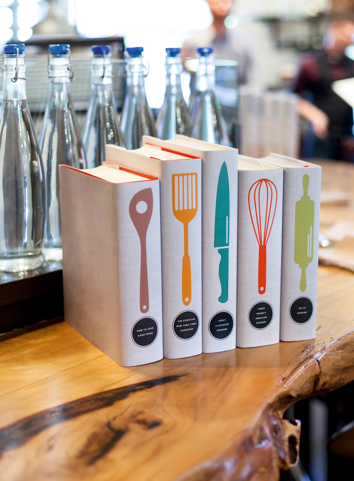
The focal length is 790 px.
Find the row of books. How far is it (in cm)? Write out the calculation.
Location: (188, 249)
Opposite edges: (63, 256), (317, 243)
Apparent size = √((317 − 63)² + (256 − 243)²) = 254 px
Real size ≈ 33.1 cm
Depth = focal length × real size ÷ apparent size = 790 × 33.1 ÷ 254 = 102.9 cm
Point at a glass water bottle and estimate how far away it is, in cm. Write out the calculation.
Location: (58, 142)
Opposite edges: (53, 259), (62, 44)
Apparent size = √((62 − 53)² + (259 − 44)²) = 215 px
Real size ≈ 32.3 cm
Depth = focal length × real size ÷ apparent size = 790 × 32.3 ÷ 215 = 118.7 cm
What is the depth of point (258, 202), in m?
1.027
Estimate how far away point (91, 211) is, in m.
1.019
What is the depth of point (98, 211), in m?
1.000
